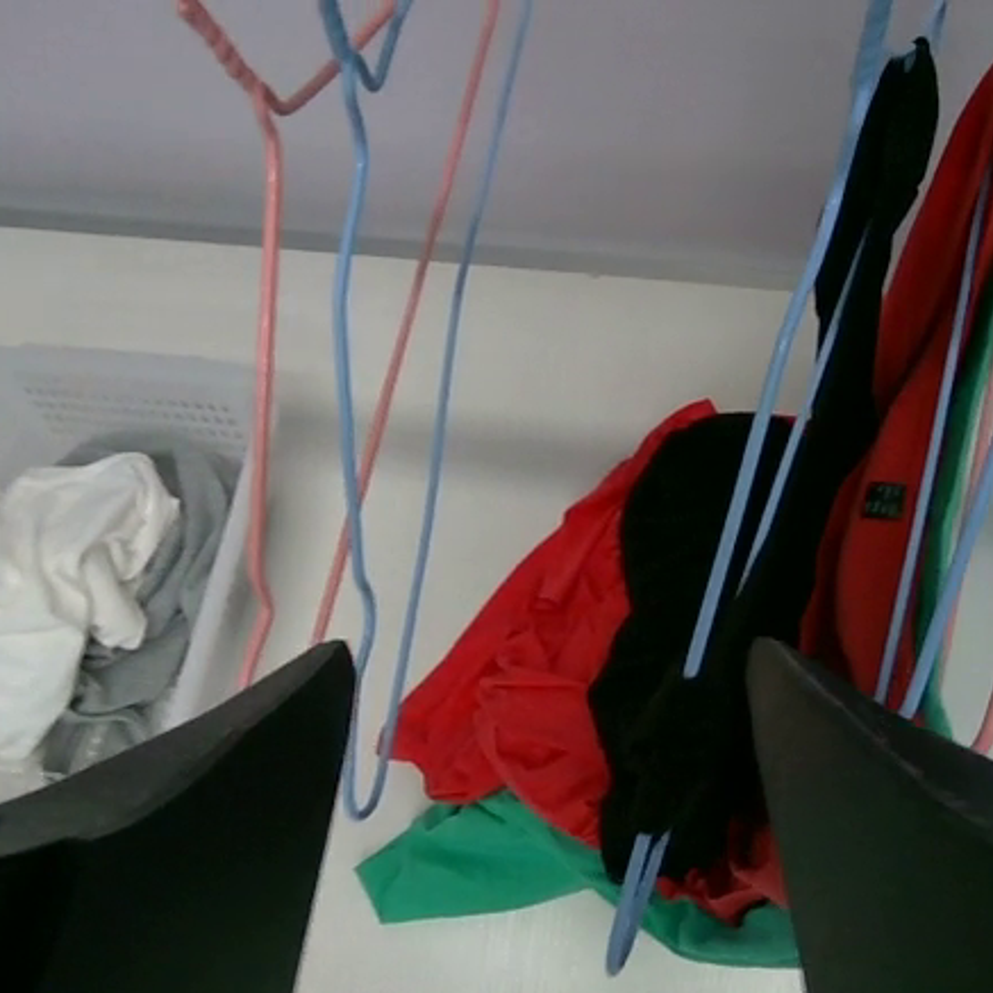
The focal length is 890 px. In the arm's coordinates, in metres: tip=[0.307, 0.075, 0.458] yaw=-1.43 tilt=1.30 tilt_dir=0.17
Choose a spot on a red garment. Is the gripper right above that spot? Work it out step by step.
Red garment: pixel (498, 716)
Spot straight below the gripper: (609, 857)
Offset right in the image ≈ -0.065 m
Offset up in the image ≈ 0.083 m
Image right, in the arm's axes = (cos(yaw), sin(yaw)) = (cos(-1.43), sin(-1.43)) = (0.140, -0.990)
Image up, in the arm's axes = (-sin(yaw), cos(yaw)) = (0.990, 0.140)
Move = offset right × image right + offset up × image up = -0.065 × (0.140, -0.990) + 0.083 × (0.990, 0.140) = (0.073, 0.076) m
Goal = tip + move = (0.307, 0.075) + (0.073, 0.076) = (0.380, 0.151) m
Distance to move = √(0.073² + 0.076²) = 0.105 m
Lined up (within 0.02 m)? 0.105 ≥ 0.02, so no
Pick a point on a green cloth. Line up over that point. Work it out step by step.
Green cloth: pixel (485, 857)
Spot straight below the gripper: (609, 857)
Offset right in the image ≈ -0.077 m
Offset up in the image ≈ 0.005 m
Image right, in the arm's axes = (cos(yaw), sin(yaw)) = (cos(-1.43), sin(-1.43)) = (0.140, -0.990)
Image up, in the arm's axes = (-sin(yaw), cos(yaw)) = (0.990, 0.140)
Move = offset right × image right + offset up × image up = -0.077 × (0.140, -0.990) + 0.005 × (0.990, 0.140) = (-0.006, 0.077) m
Goal = tip + move = (0.307, 0.075) + (-0.006, 0.077) = (0.301, 0.152) m
Distance to move = √((-0.006)² + 0.077²) = 0.077 m
Lined up before the move (within 0.02 m)? 0.077 ≥ 0.02, so no
